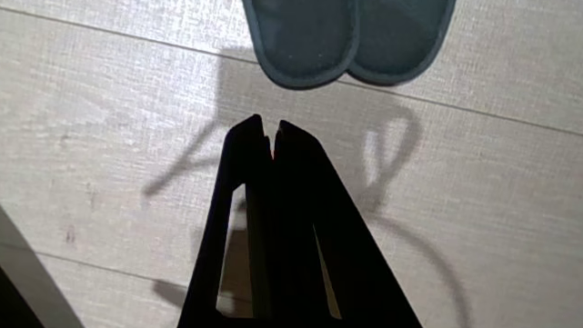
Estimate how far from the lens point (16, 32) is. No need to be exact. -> Approx. 44cm.
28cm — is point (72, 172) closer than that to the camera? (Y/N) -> N.
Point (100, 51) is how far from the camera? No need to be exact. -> Approx. 44cm.
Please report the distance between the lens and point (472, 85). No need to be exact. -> Approx. 46cm.
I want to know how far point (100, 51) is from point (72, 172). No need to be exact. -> Approx. 10cm.
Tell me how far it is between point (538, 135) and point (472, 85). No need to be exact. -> Approx. 7cm.
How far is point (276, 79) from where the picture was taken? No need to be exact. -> Approx. 44cm.
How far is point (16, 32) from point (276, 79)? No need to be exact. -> Approx. 21cm.
